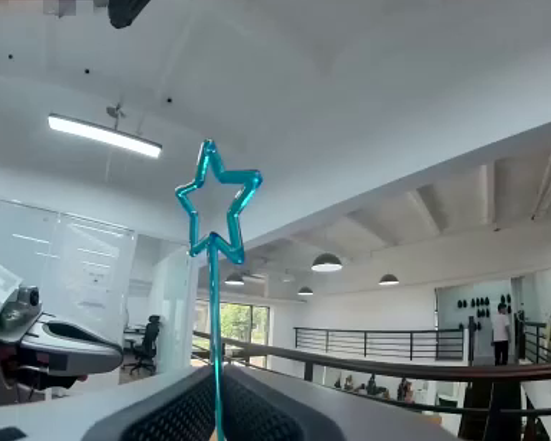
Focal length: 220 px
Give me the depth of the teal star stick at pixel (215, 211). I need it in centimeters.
335.2
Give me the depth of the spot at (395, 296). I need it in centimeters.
617.3
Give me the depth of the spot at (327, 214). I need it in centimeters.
184.2
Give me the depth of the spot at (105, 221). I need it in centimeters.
232.6
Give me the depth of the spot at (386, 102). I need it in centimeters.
161.1
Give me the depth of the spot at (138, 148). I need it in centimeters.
181.1
